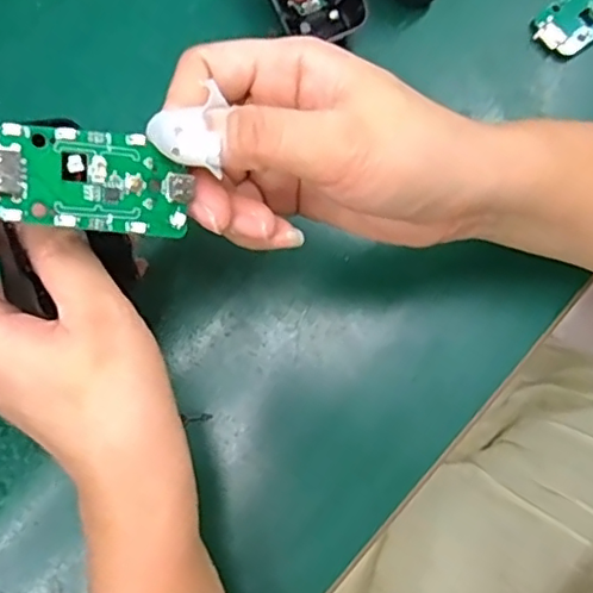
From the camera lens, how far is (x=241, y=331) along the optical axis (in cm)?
32.5

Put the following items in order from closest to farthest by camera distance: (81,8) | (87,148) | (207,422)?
(87,148) < (207,422) < (81,8)

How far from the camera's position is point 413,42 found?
0.36 m

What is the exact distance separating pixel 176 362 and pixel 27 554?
0.354ft

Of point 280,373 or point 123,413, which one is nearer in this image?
point 123,413

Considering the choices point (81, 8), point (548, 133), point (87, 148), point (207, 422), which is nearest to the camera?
point (87, 148)

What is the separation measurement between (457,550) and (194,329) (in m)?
0.19

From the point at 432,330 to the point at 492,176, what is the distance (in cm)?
11.1

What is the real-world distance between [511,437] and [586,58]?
0.710 ft

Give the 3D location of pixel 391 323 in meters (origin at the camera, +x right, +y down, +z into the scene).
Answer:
(0.046, 0.013, 0.332)

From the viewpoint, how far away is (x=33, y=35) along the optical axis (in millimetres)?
351

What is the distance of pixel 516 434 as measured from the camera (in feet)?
1.35

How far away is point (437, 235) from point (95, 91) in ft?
0.63

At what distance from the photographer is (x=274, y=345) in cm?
32.5

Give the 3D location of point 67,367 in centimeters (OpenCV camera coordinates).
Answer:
(-7.3, 2.3, 21.6)

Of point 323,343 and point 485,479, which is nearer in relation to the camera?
point 323,343

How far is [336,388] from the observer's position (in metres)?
0.33

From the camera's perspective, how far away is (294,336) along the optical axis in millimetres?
327

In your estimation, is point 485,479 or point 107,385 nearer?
point 107,385

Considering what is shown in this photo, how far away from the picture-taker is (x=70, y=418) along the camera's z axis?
21.5cm

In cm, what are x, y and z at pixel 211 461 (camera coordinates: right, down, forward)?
(-3.9, 7.6, 31.2)

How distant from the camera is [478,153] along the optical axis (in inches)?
9.32

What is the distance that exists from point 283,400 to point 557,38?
234 millimetres
